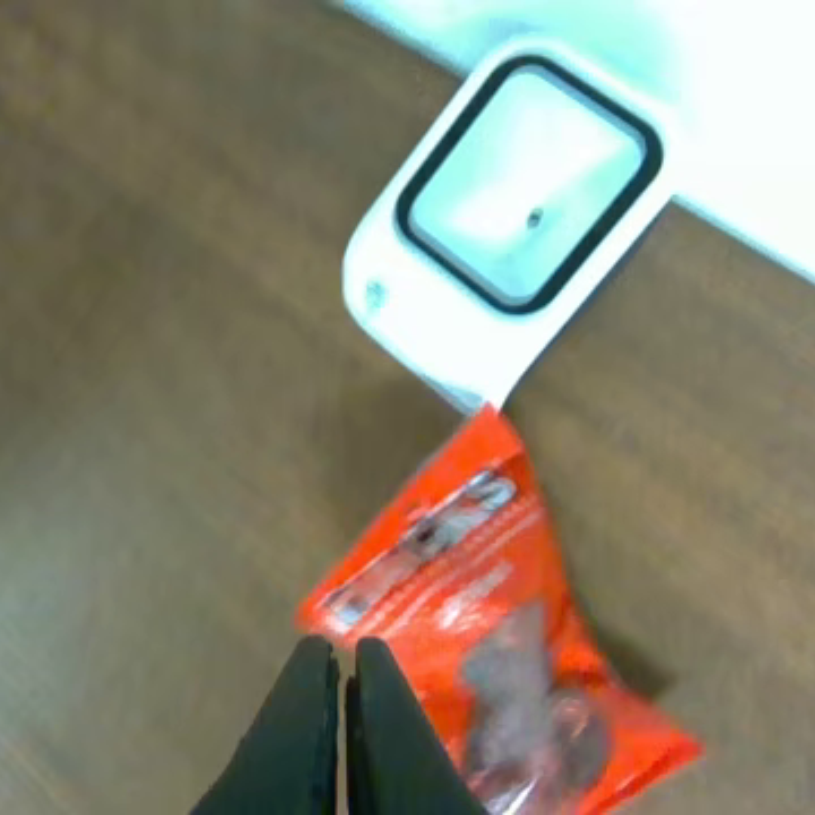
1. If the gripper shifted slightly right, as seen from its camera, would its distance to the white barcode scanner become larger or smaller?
smaller
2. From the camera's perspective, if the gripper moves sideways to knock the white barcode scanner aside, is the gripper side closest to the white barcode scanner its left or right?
right
